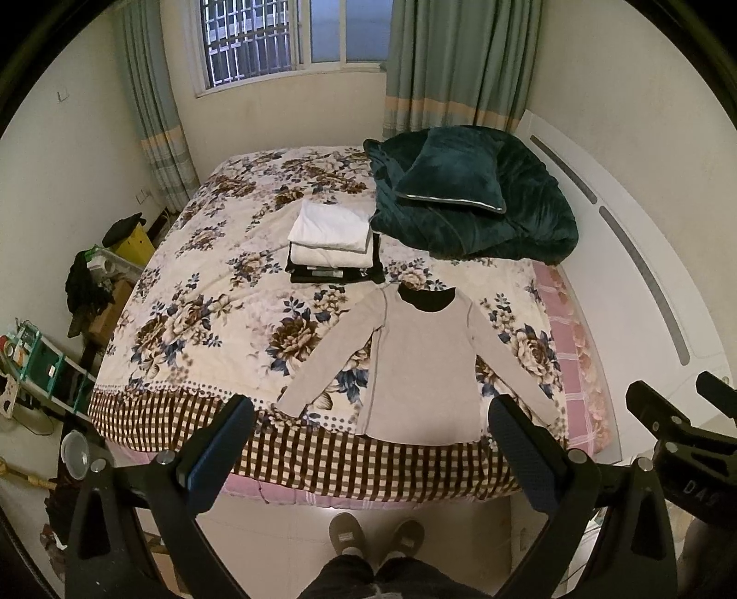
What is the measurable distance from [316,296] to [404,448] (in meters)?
0.208

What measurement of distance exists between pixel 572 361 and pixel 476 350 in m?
0.154

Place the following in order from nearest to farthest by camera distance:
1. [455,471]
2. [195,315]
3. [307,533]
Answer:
[455,471] < [195,315] < [307,533]

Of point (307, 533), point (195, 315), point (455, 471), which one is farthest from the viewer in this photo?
point (307, 533)

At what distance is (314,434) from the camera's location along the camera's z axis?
0.256m

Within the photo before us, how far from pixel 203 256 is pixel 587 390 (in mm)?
607

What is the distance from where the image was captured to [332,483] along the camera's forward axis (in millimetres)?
229

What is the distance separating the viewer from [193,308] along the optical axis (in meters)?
0.337

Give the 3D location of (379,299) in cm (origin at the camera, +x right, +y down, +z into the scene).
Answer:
(1.0, -2.3, 34.8)

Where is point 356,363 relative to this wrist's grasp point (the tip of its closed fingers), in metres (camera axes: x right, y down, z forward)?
(-0.016, 0.013, 0.172)

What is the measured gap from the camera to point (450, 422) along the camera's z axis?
10.55 inches

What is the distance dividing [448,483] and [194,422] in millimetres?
268

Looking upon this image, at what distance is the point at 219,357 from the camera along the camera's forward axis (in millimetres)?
298

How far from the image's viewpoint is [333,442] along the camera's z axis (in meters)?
0.252

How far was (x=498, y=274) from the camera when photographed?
390 mm

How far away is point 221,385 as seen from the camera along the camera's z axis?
276mm

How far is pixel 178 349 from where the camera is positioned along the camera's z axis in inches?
11.81

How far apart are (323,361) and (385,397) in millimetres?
77

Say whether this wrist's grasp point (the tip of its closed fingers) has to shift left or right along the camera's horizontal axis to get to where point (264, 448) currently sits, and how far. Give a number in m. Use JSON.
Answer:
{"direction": "left", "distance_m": 0.103}

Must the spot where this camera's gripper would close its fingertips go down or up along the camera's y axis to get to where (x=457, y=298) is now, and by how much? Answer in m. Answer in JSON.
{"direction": "up", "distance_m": 0.061}

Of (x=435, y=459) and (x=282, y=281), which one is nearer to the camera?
(x=435, y=459)

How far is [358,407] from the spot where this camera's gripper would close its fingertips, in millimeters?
157

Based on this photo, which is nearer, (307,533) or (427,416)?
(427,416)

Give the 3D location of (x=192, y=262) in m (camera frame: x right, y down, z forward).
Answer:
(-0.292, -0.092, 0.390)

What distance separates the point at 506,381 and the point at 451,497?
0.144 m

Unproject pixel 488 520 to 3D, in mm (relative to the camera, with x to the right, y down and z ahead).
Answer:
(330, 569, 596)

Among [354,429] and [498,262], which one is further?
[498,262]
